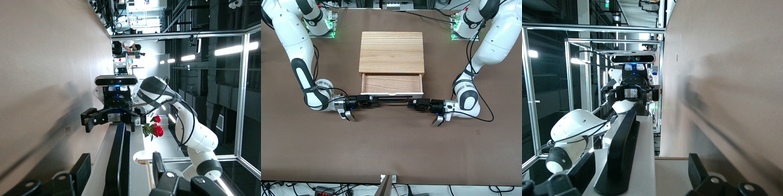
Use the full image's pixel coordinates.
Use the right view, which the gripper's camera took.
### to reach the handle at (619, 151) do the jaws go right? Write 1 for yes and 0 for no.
0

